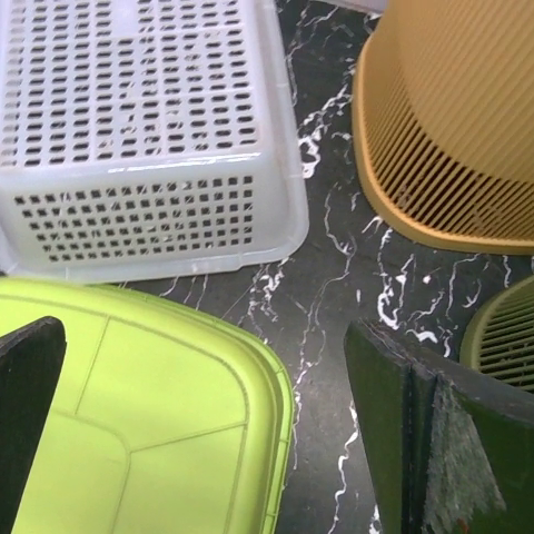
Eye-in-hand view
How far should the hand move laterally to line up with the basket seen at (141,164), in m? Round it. Left: 0.05 m
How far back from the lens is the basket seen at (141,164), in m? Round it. 0.31 m
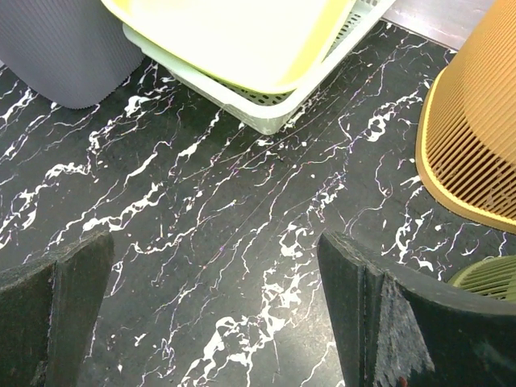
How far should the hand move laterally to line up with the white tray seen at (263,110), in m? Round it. Right: 0.04 m
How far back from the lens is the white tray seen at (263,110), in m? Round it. 0.37 m
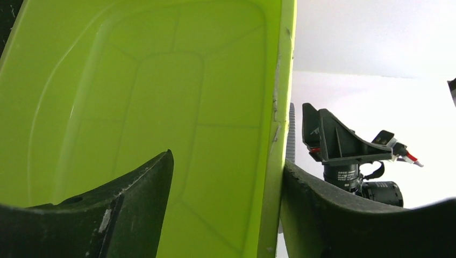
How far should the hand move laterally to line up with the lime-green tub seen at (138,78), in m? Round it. Left: 0.08 m
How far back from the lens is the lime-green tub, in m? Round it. 0.22 m
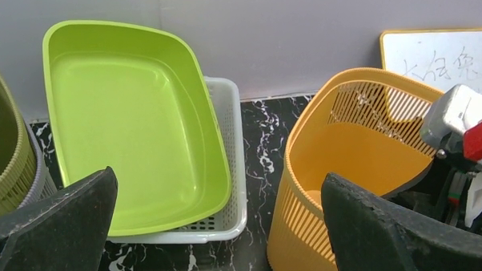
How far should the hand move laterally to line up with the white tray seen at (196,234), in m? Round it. Left: 0.04 m
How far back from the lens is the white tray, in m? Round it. 0.51 m
